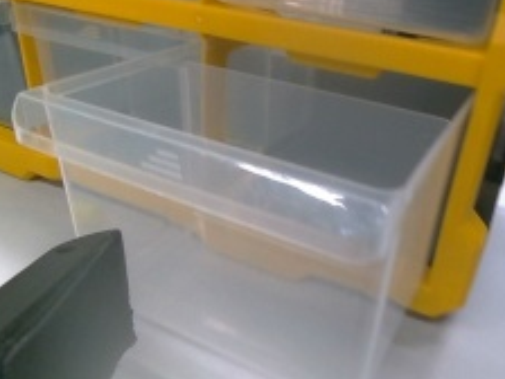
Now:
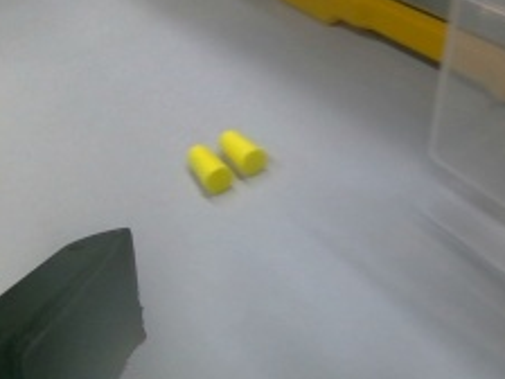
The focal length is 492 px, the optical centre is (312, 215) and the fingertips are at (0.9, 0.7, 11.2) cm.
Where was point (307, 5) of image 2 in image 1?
[1, 164]
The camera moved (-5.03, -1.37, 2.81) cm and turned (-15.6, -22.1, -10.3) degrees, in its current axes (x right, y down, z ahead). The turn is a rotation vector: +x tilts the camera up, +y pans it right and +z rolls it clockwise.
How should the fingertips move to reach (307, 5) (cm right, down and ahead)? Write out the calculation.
Match in image 1: (1, 164)
Lens distortion: small
With the camera's turn undone = (1, 164) rotated by (15.6, 22.1, 10.3) degrees = (234, 2)
Shift in x = 234 - 307 = -73 px
Pixels from centre = 234 - 312 = -78 px
Depth = (focal length · move right - pixels from centre · move ahead) / shift = (492 · (-5.03) - (-78) · 2.81) / (-73) = (-2474.76 - (-219.18)) / (-73) = -2255.58 / (-73) = 30.9 cm
Right of the camera = (x - centre x) · depth / focal length = (307 - 312) · 30.9 / 492 = -0.3 cm
Down from the camera = (y - centre y) · depth / focal length = (5 - 215) · 30.9 / 492 = -13.2 cm
Offset = (right, down, depth) - fingertips = (-0.3, -13.2, 30.9) - (0.9, 0.7, 11.2) = (-1.2, -13.9, 19.7) cm
Between the fingers? no
